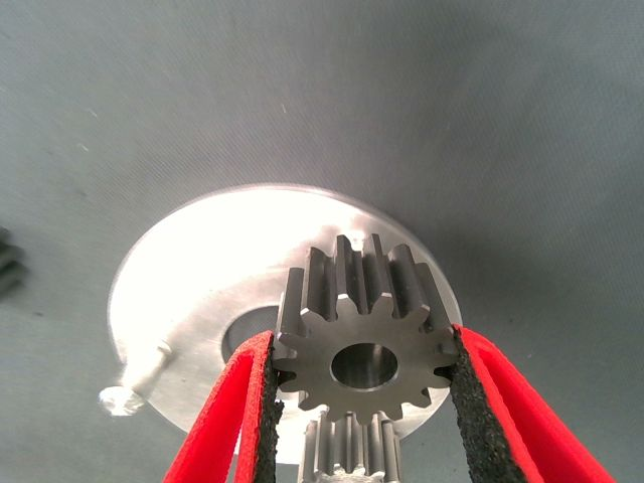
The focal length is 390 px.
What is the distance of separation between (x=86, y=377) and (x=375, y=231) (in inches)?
5.95

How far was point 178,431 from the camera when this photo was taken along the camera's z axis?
0.624ft

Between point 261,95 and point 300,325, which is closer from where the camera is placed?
point 300,325

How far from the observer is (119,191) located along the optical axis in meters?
0.132

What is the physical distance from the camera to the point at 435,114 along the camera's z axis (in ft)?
0.377

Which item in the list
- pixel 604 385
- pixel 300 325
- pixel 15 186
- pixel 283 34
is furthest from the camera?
pixel 604 385

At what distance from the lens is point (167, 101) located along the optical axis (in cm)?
11.7

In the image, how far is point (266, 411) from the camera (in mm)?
73

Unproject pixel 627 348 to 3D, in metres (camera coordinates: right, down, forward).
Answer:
(0.121, 0.040, 0.153)

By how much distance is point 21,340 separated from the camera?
0.168 metres

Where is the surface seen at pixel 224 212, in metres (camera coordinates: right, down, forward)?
(-0.032, -0.012, 0.125)

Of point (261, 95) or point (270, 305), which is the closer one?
point (261, 95)

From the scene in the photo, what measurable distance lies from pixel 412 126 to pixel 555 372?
0.122 m

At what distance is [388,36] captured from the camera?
4.18 inches

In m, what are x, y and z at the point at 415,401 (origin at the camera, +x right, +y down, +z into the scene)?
(0.022, 0.037, 0.094)

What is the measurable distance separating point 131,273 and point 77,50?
7.1cm

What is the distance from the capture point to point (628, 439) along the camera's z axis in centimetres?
17.8

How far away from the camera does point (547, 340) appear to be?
0.153 meters

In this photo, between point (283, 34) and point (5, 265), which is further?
point (5, 265)

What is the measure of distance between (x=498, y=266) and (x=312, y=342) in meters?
0.086

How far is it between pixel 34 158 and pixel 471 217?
5.81 inches

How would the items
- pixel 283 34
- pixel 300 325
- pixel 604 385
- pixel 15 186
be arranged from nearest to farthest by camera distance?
1. pixel 300 325
2. pixel 283 34
3. pixel 15 186
4. pixel 604 385

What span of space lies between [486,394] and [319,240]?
0.071 meters
